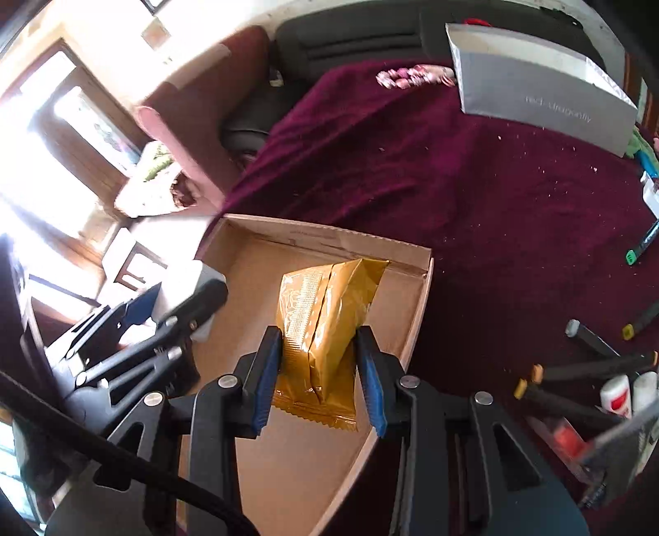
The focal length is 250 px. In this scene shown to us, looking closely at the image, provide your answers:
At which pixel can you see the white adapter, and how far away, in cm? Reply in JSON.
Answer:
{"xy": [185, 284], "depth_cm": 15.5}

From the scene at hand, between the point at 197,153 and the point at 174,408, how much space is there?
4.051 feet

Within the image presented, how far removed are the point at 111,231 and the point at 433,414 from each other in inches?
125.26

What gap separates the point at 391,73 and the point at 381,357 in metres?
0.452

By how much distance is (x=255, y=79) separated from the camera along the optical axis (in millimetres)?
1101

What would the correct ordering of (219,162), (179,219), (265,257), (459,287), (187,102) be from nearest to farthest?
(459,287), (265,257), (187,102), (219,162), (179,219)

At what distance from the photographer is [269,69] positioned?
1107 millimetres

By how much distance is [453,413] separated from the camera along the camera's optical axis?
0.206ft

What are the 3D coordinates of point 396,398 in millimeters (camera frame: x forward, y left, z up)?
(71, -26, -41)

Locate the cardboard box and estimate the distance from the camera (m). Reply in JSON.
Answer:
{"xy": [346, 239], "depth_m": 0.184}

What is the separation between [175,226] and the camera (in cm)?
172.4

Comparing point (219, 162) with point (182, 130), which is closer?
point (182, 130)

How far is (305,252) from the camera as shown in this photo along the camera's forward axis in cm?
22.2

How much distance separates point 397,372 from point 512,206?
0.636 ft

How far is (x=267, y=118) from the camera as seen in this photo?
3.245ft

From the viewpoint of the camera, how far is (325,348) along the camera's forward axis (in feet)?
0.327

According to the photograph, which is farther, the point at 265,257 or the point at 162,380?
the point at 265,257

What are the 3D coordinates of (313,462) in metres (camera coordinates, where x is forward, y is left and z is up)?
(0.140, 0.002, -0.132)

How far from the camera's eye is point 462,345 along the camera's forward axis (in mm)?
147

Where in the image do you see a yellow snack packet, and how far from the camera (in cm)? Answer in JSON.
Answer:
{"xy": [323, 325], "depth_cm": 10.6}
